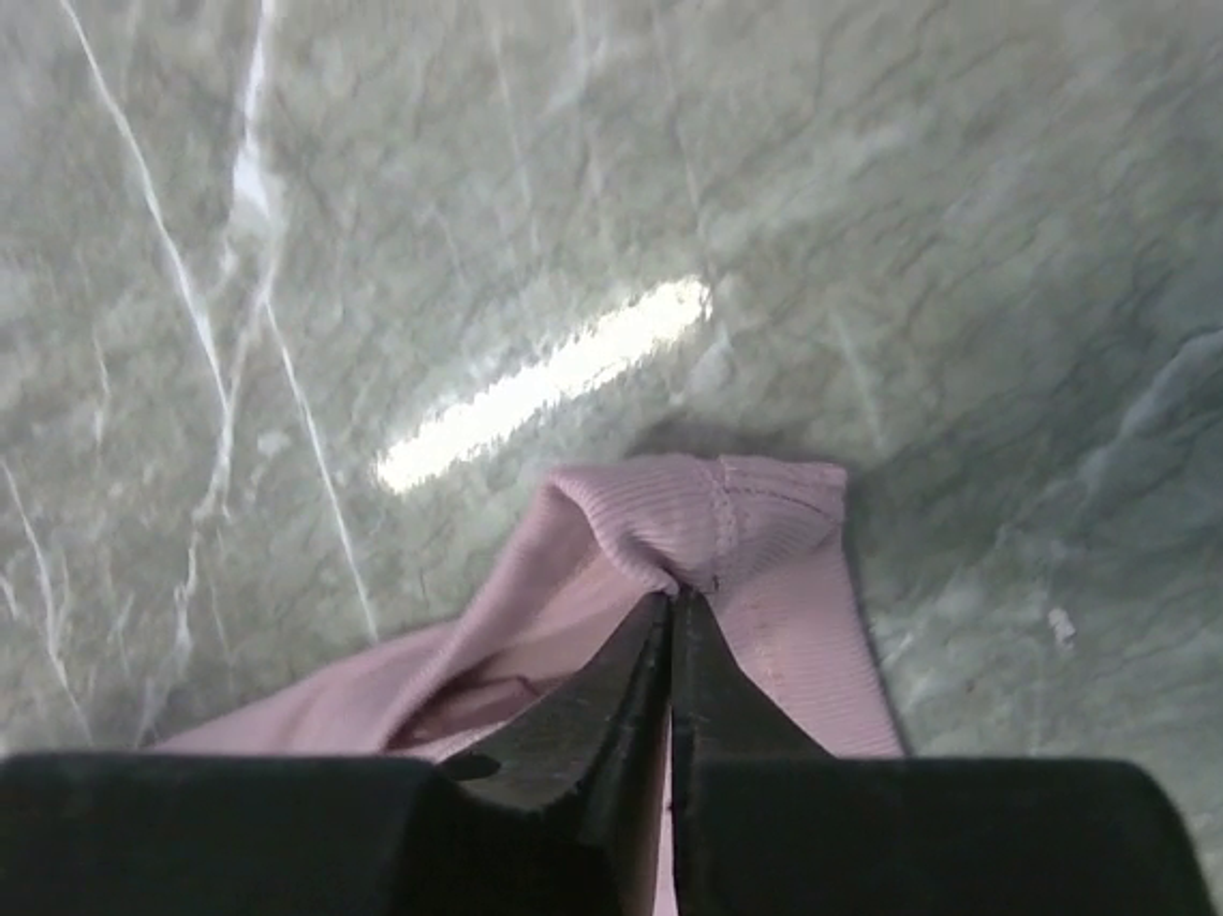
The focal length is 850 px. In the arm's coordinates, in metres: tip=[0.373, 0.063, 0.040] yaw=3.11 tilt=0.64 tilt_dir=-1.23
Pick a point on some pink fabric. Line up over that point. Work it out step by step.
Pink fabric: pixel (741, 530)
Spot straight below the gripper: (697, 585)
Gap right in the picture ≈ 0.008 m
Gap up in the picture ≈ 0.010 m
Picture right, in the arm's axes = (cos(yaw), sin(yaw)) = (cos(3.11), sin(3.11)) = (-1.000, 0.032)
Picture up, in the arm's axes = (-sin(yaw), cos(yaw)) = (-0.032, -1.000)
Move = gap right × picture right + gap up × picture up = 0.008 × (-1.000, 0.032) + 0.010 × (-0.032, -1.000) = (-0.008, -0.010) m
Target = tip + move = (0.373, 0.063) + (-0.008, -0.010) = (0.365, 0.053) m
Length of the move = √((-0.008)² + (-0.010)²) = 0.013 m
Already lined up (within 0.02 m)? 0.013 < 0.02, so yes
